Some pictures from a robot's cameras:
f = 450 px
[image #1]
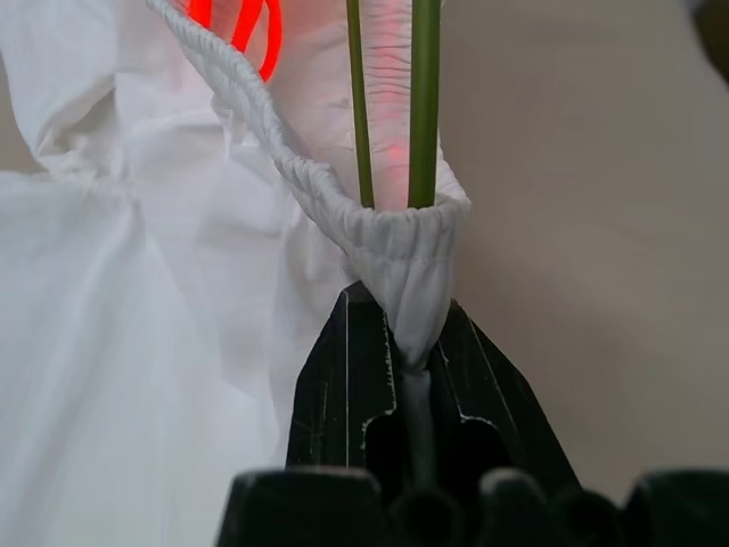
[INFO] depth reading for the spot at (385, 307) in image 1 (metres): 0.068
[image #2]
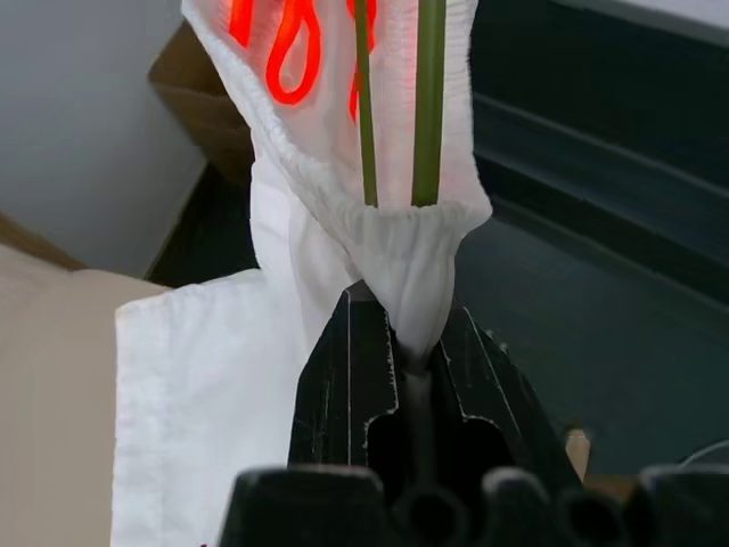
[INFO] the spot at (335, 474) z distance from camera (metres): 0.051
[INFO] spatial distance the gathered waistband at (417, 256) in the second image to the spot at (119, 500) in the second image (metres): 0.310
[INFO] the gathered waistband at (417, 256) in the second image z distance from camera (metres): 0.066
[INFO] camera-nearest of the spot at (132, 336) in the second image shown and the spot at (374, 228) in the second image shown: spot at (374, 228) in the second image shown
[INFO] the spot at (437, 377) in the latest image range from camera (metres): 0.067
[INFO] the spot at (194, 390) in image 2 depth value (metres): 0.306
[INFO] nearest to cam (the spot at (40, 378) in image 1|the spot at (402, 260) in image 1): spot at (402, 260) in image 1
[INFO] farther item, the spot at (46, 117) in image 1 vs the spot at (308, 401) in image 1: spot at (46, 117) in image 1
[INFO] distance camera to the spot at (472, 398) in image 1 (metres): 0.061
